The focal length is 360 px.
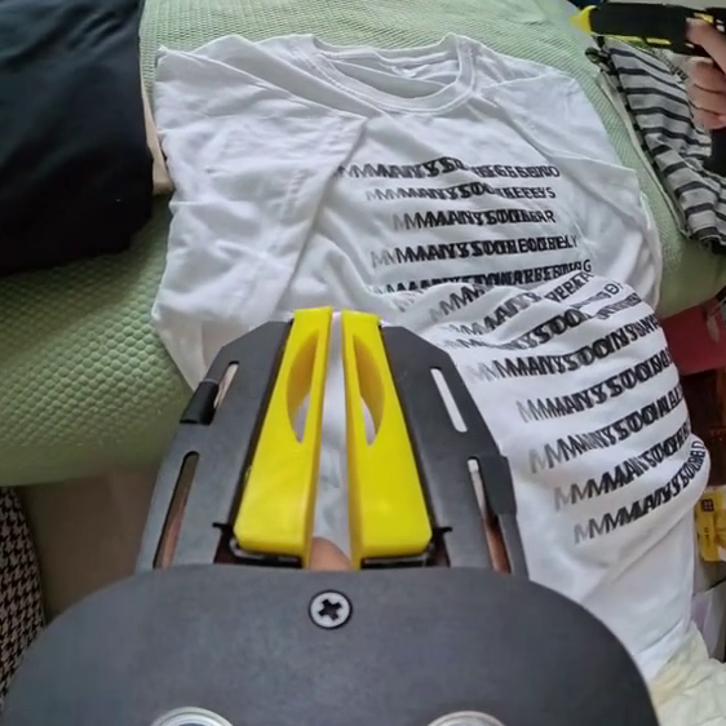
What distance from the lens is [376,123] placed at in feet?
0.936

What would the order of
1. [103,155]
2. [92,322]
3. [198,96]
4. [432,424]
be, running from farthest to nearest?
1. [198,96]
2. [92,322]
3. [103,155]
4. [432,424]

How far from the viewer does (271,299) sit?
22.8 cm

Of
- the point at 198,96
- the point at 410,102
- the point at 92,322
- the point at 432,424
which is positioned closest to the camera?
the point at 432,424

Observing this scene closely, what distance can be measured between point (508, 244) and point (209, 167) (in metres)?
0.254

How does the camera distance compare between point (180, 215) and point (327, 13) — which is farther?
point (327, 13)

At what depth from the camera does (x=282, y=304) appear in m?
0.236

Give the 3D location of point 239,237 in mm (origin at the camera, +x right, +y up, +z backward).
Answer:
(-84, 86, -227)

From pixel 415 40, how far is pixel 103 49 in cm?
37.6

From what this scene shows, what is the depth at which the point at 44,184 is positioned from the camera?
153mm

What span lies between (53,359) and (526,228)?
0.396 meters

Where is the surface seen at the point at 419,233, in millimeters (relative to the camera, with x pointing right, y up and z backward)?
(45, 100, -268)

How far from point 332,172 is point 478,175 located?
0.140 meters

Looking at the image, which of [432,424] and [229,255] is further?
[229,255]

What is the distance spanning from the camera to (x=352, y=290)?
0.251 meters

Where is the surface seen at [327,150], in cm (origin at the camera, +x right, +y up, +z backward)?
(-2.7, 17.5, -26.5)

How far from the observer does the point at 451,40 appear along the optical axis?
0.341 meters

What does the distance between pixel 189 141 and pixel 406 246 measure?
19.3cm

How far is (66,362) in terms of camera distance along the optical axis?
0.196m

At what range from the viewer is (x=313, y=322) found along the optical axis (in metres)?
0.115

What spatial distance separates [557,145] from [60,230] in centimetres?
48.9

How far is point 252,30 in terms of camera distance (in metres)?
0.291

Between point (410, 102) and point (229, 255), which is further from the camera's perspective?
point (410, 102)
